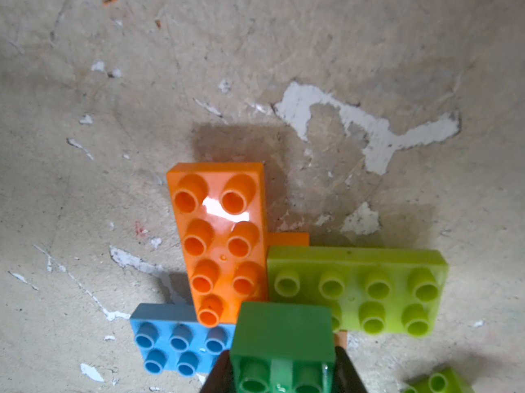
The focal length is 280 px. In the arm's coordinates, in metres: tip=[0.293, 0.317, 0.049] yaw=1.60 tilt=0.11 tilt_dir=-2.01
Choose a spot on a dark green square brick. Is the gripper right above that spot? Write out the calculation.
Dark green square brick: at (282, 362)
Going straight down, the gripper lands at: (279, 364)
Error right in the picture ≈ 0.002 m
Error up in the picture ≈ 0.012 m
Picture right, in the arm's axes = (cos(yaw), sin(yaw)) = (cos(1.60), sin(1.60)) = (-0.029, 1.000)
Picture up, in the arm's axes = (-sin(yaw), cos(yaw)) = (-1.000, -0.029)
Move = error right × picture right + error up × picture up = 0.002 × (-0.029, 1.000) + 0.012 × (-1.000, -0.029) = (-0.012, 0.002) m
Goal = tip + move = (0.293, 0.317) + (-0.012, 0.002) = (0.281, 0.319) m
Distance to move = √((-0.012)² + 0.002²) = 0.012 m
Lined up (within 0.02 m)? 0.012 < 0.02, so yes
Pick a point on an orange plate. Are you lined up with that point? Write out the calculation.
Orange plate: at (218, 236)
Going straight down, the gripper lands at: (279, 364)
Error right in the picture ≈ -0.023 m
Error up in the picture ≈ 0.038 m
Picture right, in the arm's axes = (cos(yaw), sin(yaw)) = (cos(1.60), sin(1.60)) = (-0.029, 1.000)
Picture up, in the arm's axes = (-sin(yaw), cos(yaw)) = (-1.000, -0.029)
Move = error right × picture right + error up × picture up = -0.023 × (-0.029, 1.000) + 0.038 × (-1.000, -0.029) = (-0.037, -0.024) m
Goal = tip + move = (0.293, 0.317) + (-0.037, -0.024) = (0.256, 0.293) m
Distance to move = √((-0.037)² + (-0.024)²) = 0.044 m
Lined up (within 0.02 m)? 0.044 ≥ 0.02, so no
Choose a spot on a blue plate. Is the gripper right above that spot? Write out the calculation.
Blue plate: at (176, 341)
Going straight down, the gripper lands at: (279, 364)
Error right in the picture ≈ -0.047 m
Error up in the picture ≈ -0.015 m (measured parallel to the ground, though from here the point appears above the landing spot)
Picture right, in the arm's axes = (cos(yaw), sin(yaw)) = (cos(1.60), sin(1.60)) = (-0.029, 1.000)
Picture up, in the arm's axes = (-sin(yaw), cos(yaw)) = (-1.000, -0.029)
Move = error right × picture right + error up × picture up = -0.047 × (-0.029, 1.000) + (-0.015) × (-1.000, -0.029) = (0.016, -0.047) m
Goal = tip + move = (0.293, 0.317) + (0.016, -0.047) = (0.309, 0.270) m
Distance to move = √(0.016² + (-0.047)²) = 0.050 m
Lined up (within 0.02 m)? 0.050 ≥ 0.02, so no
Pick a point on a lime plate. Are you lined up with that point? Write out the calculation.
Lime plate: at (355, 288)
Going straight down, the gripper lands at: (279, 364)
Error right in the picture ≈ 0.026 m
Error up in the picture ≈ 0.020 m
Picture right, in the arm's axes = (cos(yaw), sin(yaw)) = (cos(1.60), sin(1.60)) = (-0.029, 1.000)
Picture up, in the arm's axes = (-sin(yaw), cos(yaw)) = (-1.000, -0.029)
Move = error right × picture right + error up × picture up = 0.026 × (-0.029, 1.000) + 0.020 × (-1.000, -0.029) = (-0.021, 0.025) m
Goal = tip + move = (0.293, 0.317) + (-0.021, 0.025) = (0.272, 0.342) m
Distance to move = √((-0.021)² + 0.025²) = 0.033 m
Lined up (within 0.02 m)? 0.033 ≥ 0.02, so no
